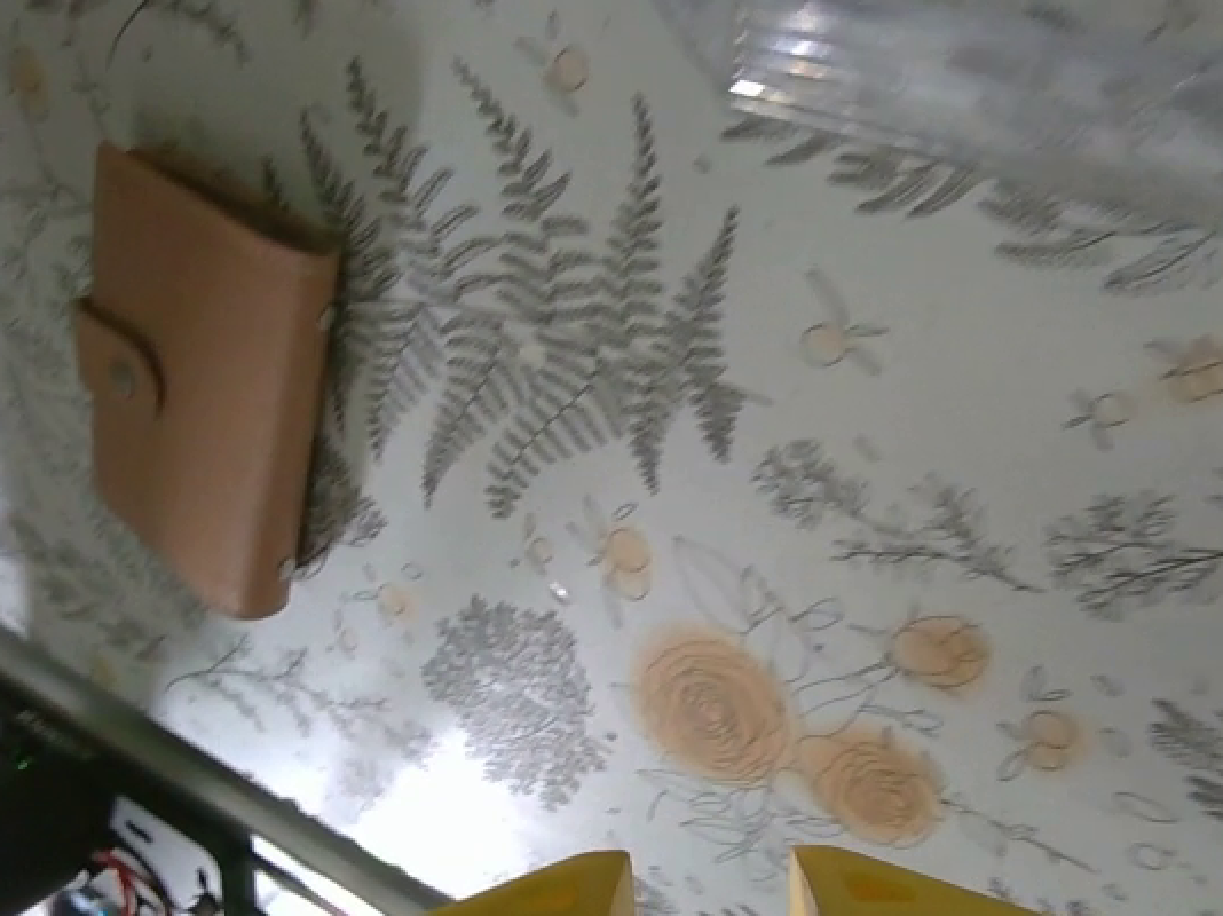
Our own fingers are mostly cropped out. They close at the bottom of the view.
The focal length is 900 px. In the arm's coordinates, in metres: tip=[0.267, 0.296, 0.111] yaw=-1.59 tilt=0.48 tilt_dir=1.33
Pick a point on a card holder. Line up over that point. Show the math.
Card holder: pixel (202, 319)
Going straight down, the gripper lands at: (930, 578)
Error right in the picture ≈ -0.173 m
Error up in the picture ≈ 0.049 m
Picture right, in the arm's axes = (cos(yaw), sin(yaw)) = (cos(-1.59), sin(-1.59)) = (-0.019, -1.000)
Picture up, in the arm's axes = (-sin(yaw), cos(yaw)) = (1.000, -0.019)
Move = error right · picture right + error up · picture up = -0.173 · (-0.019, -1.000) + 0.049 · (1.000, -0.019) = (0.052, 0.172) m
New position = tip + move = (0.267, 0.296) + (0.052, 0.172) = (0.319, 0.468) m
Distance to move = √(0.052² + 0.172²) = 0.180 m
Lined up already (within 0.02 m)? 0.180 ≥ 0.02, so no
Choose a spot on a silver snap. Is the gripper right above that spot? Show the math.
Silver snap: pixel (122, 376)
Going straight down, the gripper lands at: (930, 578)
Error right in the picture ≈ -0.210 m
Error up in the picture ≈ 0.033 m
Picture right, in the arm's axes = (cos(yaw), sin(yaw)) = (cos(-1.59), sin(-1.59)) = (-0.019, -1.000)
Picture up, in the arm's axes = (-sin(yaw), cos(yaw)) = (1.000, -0.019)
Move = error right · picture right + error up · picture up = -0.210 · (-0.019, -1.000) + 0.033 · (1.000, -0.019) = (0.037, 0.209) m
New position = tip + move = (0.267, 0.296) + (0.037, 0.209) = (0.304, 0.505) m
Distance to move = √(0.037² + 0.209²) = 0.212 m
Lined up (within 0.02 m)? 0.212 ≥ 0.02, so no
